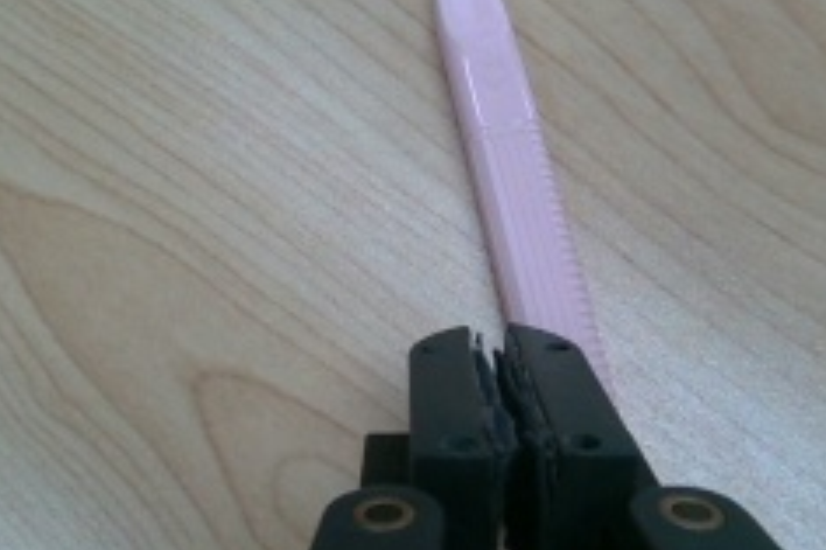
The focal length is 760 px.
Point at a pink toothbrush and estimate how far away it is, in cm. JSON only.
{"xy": [540, 278], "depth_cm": 11.7}
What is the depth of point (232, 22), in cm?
14.2
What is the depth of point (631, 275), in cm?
12.1
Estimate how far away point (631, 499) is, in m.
0.073
